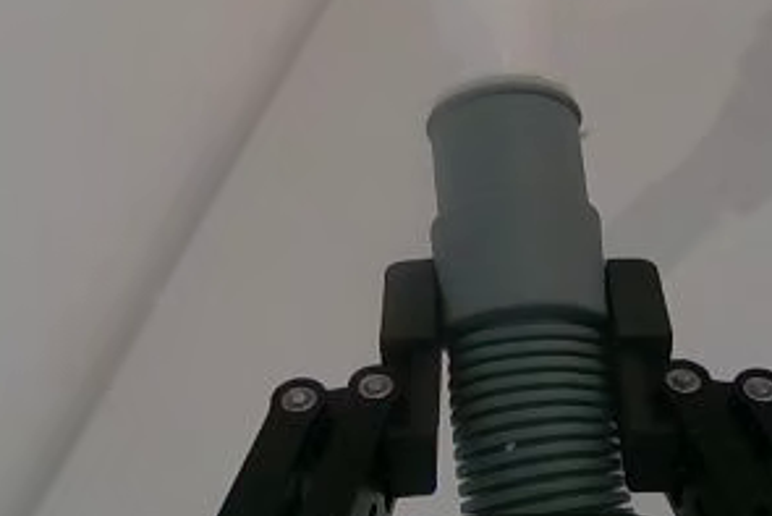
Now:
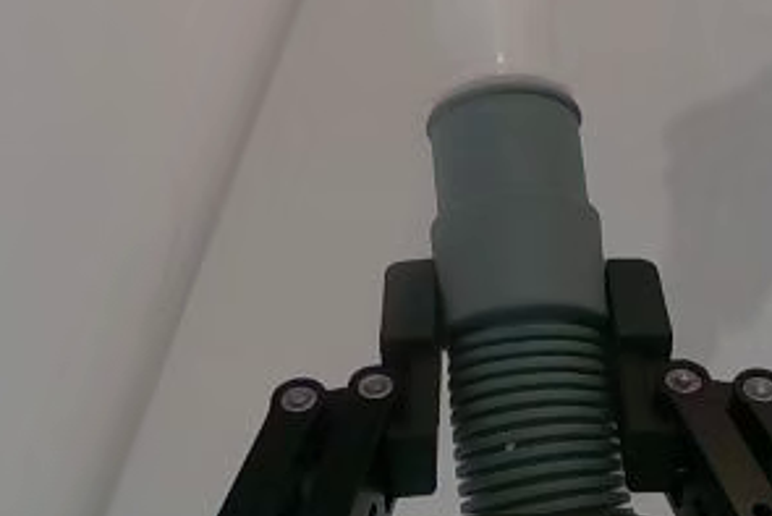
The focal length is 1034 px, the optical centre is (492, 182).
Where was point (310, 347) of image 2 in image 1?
[339, 293]
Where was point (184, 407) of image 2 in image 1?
[201, 330]
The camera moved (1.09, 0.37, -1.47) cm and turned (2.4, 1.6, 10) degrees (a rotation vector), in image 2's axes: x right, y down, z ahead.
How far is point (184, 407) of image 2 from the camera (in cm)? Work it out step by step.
Match in image 1: (201, 330)
Lens distortion: small
Corrected for the turn = (201, 330) rotated by (-2.4, -1.6, -10) degrees = (202, 427)
Shift in y = 427 - 407 = 20 px
Pixels from centre = 427 - 182 = 245 px
Depth = (focal length * move down - pixels from centre * move ahead) / shift = (1034 * 0.37 - 245 * (-1.47)) / 20 = (382.58 - (-360.15)) / 20 = 742.73 / 20 = 37.1 cm
